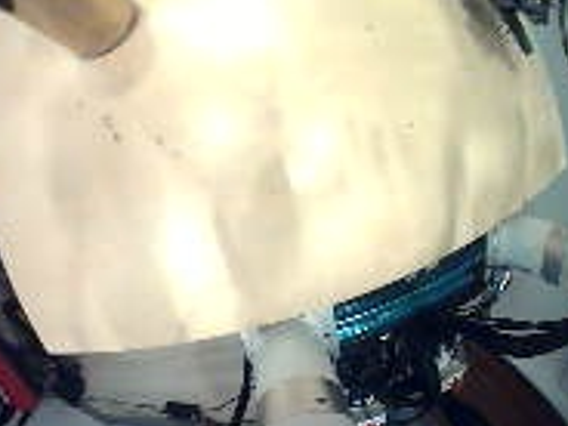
In this image, is point (x=192, y=325) over 40cm away from the camera?
Answer:
No.
Point (x=91, y=347) is further than point (x=50, y=44) by how much? Round it.
Answer:
8cm.
Let me know the depth of point (x=72, y=328). Round it.
Answer:
23cm.
Work out how far point (x=242, y=97) is from the camera's viewpoint. Round it.
Answer:
23cm.
How far is point (x=91, y=347) to point (x=72, y=328)? Round it.
Answer:
4cm.
